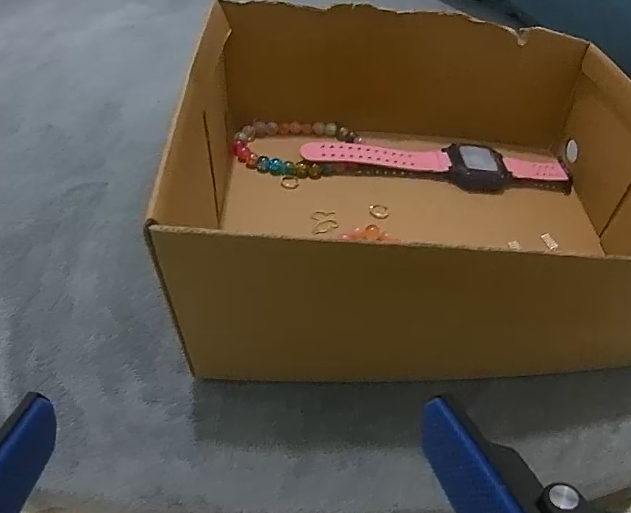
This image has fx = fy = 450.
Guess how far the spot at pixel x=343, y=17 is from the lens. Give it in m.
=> That's 0.277 m.
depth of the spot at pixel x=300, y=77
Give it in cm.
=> Close to 31.0 cm.
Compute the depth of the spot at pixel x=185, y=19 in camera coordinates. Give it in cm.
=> Roughly 47.7 cm.
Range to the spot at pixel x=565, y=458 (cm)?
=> Roughly 20.4 cm from the viewpoint.
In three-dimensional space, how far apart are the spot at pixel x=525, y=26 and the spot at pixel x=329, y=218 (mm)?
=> My estimate is 502 mm.
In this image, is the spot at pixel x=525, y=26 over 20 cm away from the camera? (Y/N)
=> Y
